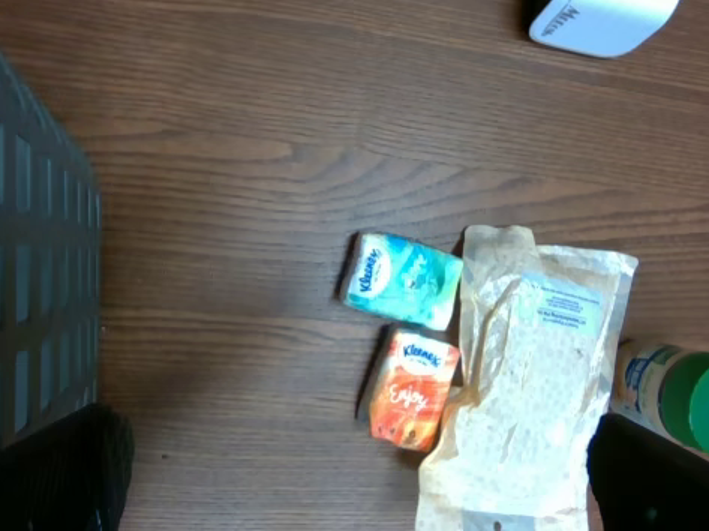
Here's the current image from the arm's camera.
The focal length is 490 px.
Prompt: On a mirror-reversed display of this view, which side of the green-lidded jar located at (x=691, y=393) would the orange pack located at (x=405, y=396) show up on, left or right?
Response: Right.

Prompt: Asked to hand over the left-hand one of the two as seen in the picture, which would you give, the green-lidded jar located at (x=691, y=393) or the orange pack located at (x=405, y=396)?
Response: The orange pack.

